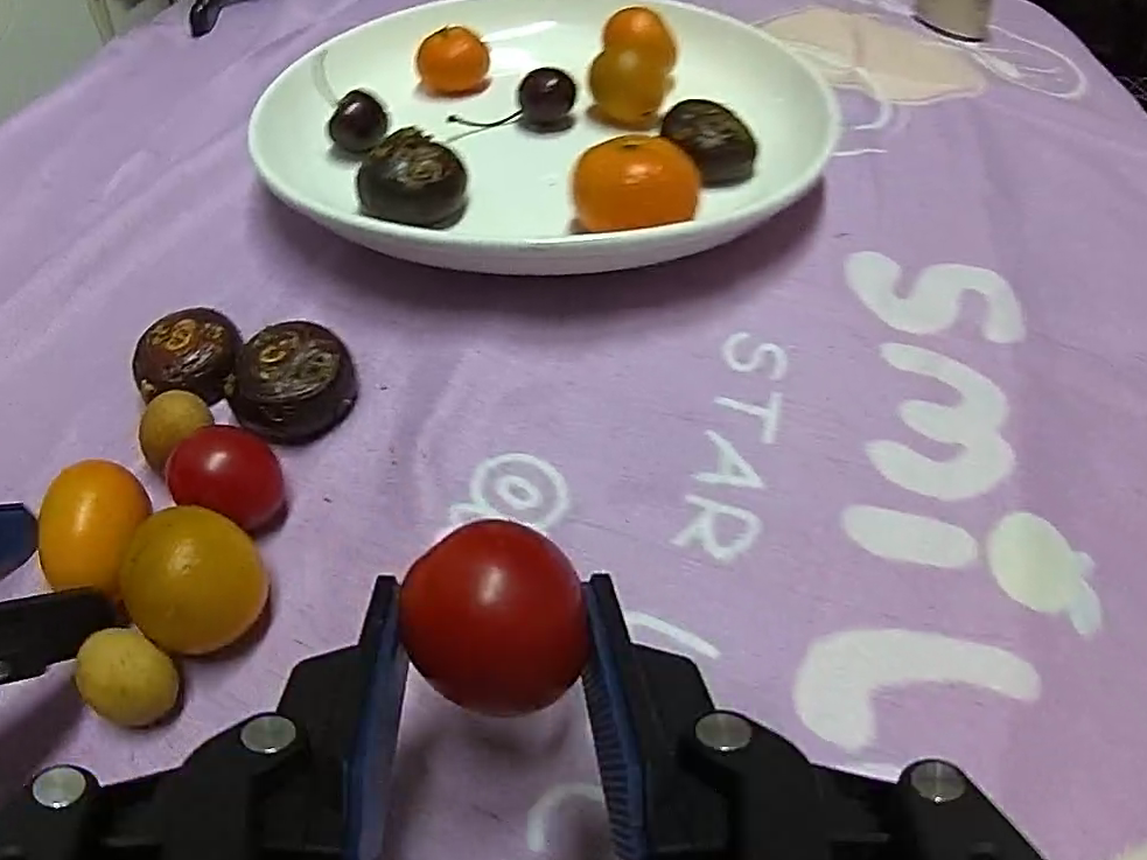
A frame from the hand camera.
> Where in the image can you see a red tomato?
(496,616)
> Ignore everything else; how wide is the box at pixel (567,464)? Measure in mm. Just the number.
Box not visible
